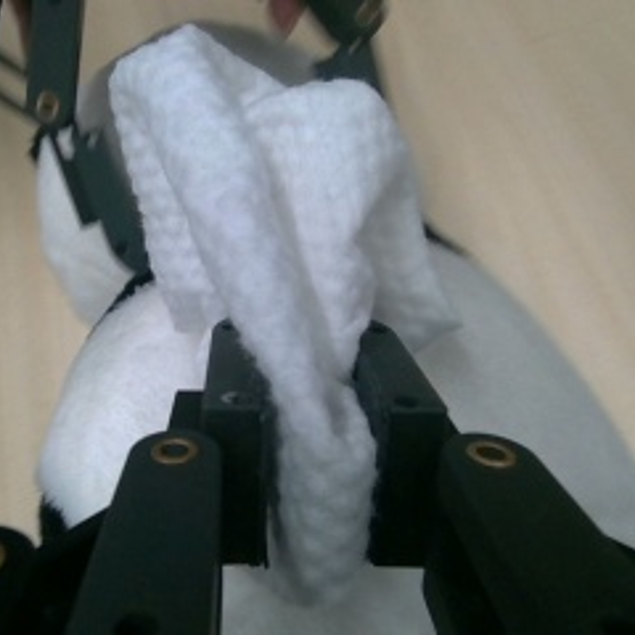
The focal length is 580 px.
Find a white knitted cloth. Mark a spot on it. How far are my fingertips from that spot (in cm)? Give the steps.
Where the fingertips would meet: at (285, 350), depth ≈ 11.2 cm
White knitted cloth: at (271, 165), depth ≈ 9.2 cm
Forward = object depth − fingertip depth = 9.2 − 11.2 = -2.0 cm
Right of the fingertips ≈ -0.4 cm
Down from the fingertips ≈ -3.1 cm
Distance = √(forward² + right² + down²) = √((-2.0)² + (-0.4)² + (-3.1)²) = 3.7 cm
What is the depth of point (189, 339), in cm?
11.3
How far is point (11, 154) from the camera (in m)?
0.310
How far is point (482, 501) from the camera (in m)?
0.060
